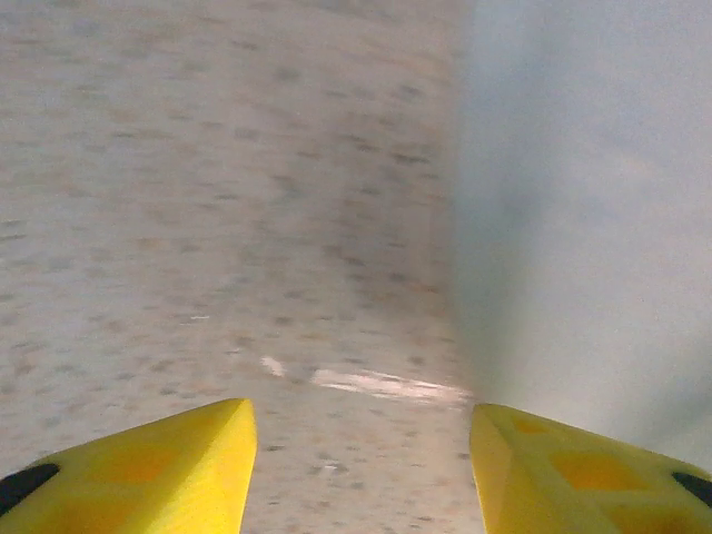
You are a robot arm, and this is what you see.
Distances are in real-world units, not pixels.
the spot at 560,147–the spot at 279,275 distance - 3.3 in.
the spot at 363,484 or the spot at 617,48 farther away - The spot at 363,484.
depth reading for the spot at 560,147 - 4.4 in.
the spot at 279,275 camera depth - 4.9 in.
the spot at 255,191 depth value - 4.7 in.
camera depth of the spot at 62,16 - 4.3 in.
